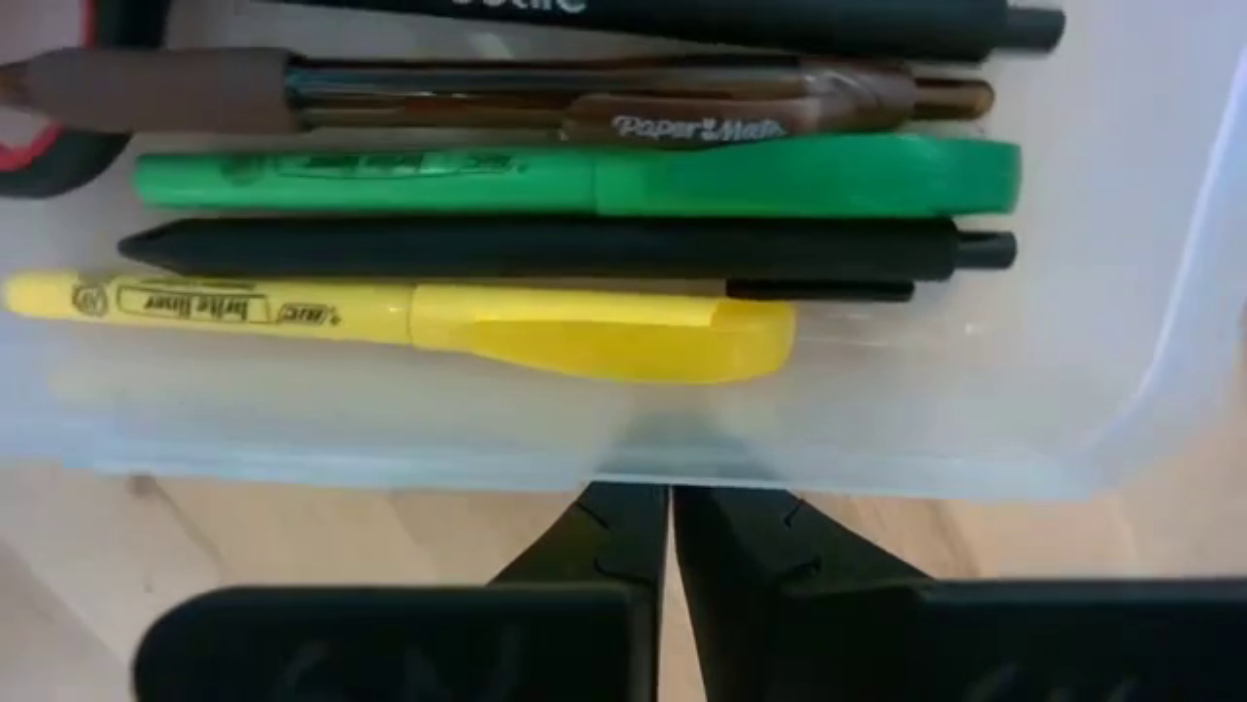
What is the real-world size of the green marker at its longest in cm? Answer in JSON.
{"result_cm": 13.0}
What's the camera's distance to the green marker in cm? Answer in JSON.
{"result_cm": 8.5}
